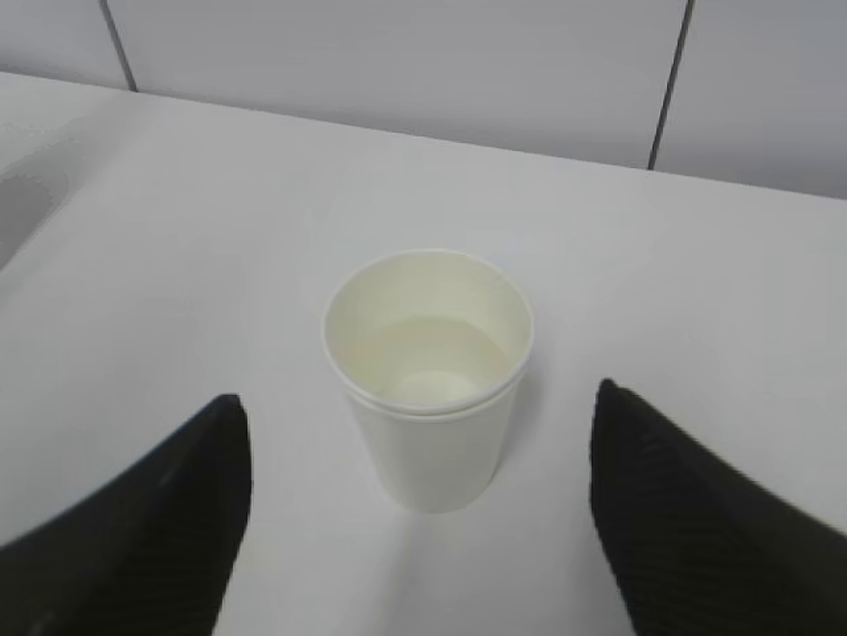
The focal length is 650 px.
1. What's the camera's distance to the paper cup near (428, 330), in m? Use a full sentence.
The paper cup near (428, 330) sits 0.280 m from the camera.
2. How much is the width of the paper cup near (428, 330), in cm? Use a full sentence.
The paper cup near (428, 330) has a width of 6.7 cm.
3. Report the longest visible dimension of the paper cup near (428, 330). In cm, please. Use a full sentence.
The estimated length of the paper cup near (428, 330) is 10.0 cm.
